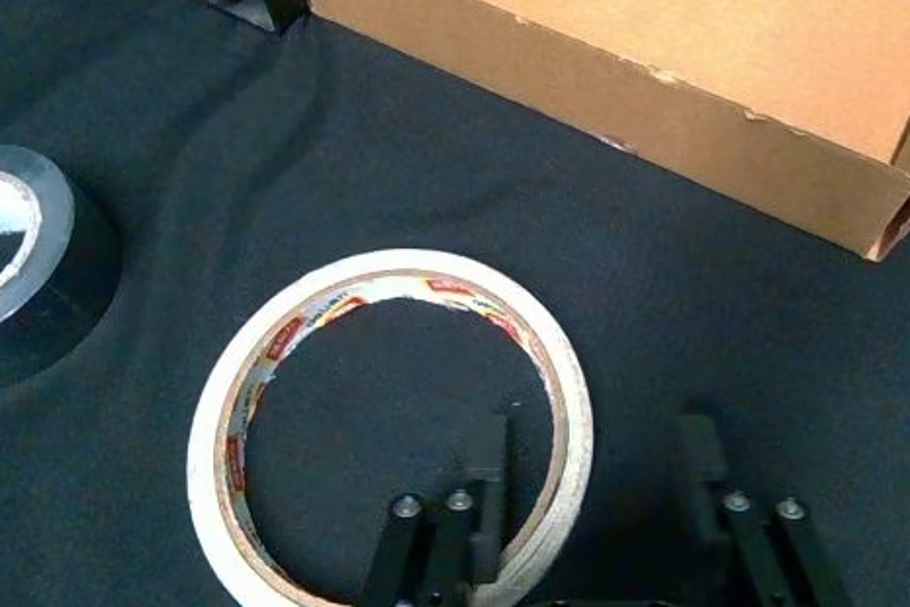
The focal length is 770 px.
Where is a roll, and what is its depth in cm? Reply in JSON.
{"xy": [28, 261], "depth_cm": 18.0}
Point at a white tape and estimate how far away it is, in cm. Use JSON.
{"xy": [437, 279], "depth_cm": 20.1}
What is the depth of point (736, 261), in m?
0.210
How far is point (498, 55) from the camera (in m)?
0.225
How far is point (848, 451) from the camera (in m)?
0.183
